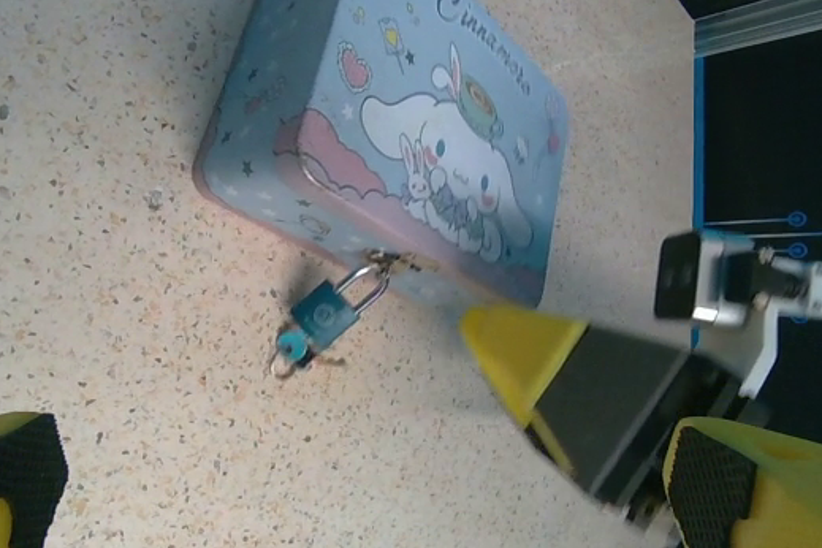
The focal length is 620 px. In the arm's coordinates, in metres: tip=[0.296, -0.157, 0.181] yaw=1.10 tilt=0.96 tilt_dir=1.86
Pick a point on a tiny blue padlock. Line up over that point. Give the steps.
Tiny blue padlock: pixel (327, 304)
Spot straight below the gripper: (7, 362)
Error right in the picture ≈ 0.131 m
Error up in the picture ≈ 0.020 m
Picture right, in the arm's axes = (cos(yaw), sin(yaw)) = (cos(1.10), sin(1.10)) = (0.454, 0.891)
Picture up, in the arm's axes = (-sin(yaw), cos(yaw)) = (-0.891, 0.454)
Move = error right × picture right + error up × picture up = 0.131 × (0.454, 0.891) + 0.020 × (-0.891, 0.454) = (0.042, 0.126) m
Goal = tip + move = (0.296, -0.157) + (0.042, 0.126) = (0.338, -0.031) m
Length of the move = √(0.042² + 0.126²) = 0.133 m
Lined up to begin with (within 0.02 m)? 0.133 ≥ 0.02, so no
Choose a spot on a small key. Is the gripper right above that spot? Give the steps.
Small key: pixel (290, 347)
Spot straight below the gripper: (7, 362)
Error right in the picture ≈ 0.120 m
Error up in the picture ≈ 0.000 m
Picture right, in the arm's axes = (cos(yaw), sin(yaw)) = (cos(1.10), sin(1.10)) = (0.454, 0.891)
Picture up, in the arm's axes = (-sin(yaw), cos(yaw)) = (-0.891, 0.454)
Move = error right × picture right + error up × picture up = 0.120 × (0.454, 0.891) + 0.000 × (-0.891, 0.454) = (0.054, 0.107) m
Goal = tip + move = (0.296, -0.157) + (0.054, 0.107) = (0.350, -0.050) m
Length of the move = √(0.054² + 0.107²) = 0.120 m
Lined up (within 0.02 m)? 0.120 ≥ 0.02, so no
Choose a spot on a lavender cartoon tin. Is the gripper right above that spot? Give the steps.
Lavender cartoon tin: pixel (384, 111)
Spot straight below the gripper: (7, 362)
Error right in the picture ≈ 0.105 m
Error up in the picture ≈ 0.095 m
Picture right, in the arm's axes = (cos(yaw), sin(yaw)) = (cos(1.10), sin(1.10)) = (0.454, 0.891)
Picture up, in the arm's axes = (-sin(yaw), cos(yaw)) = (-0.891, 0.454)
Move = error right × picture right + error up × picture up = 0.105 × (0.454, 0.891) + 0.095 × (-0.891, 0.454) = (-0.037, 0.137) m
Goal = tip + move = (0.296, -0.157) + (-0.037, 0.137) = (0.259, -0.020) m
Length of the move = √((-0.037)² + 0.137²) = 0.142 m
Lined up (within 0.02 m)? 0.142 ≥ 0.02, so no
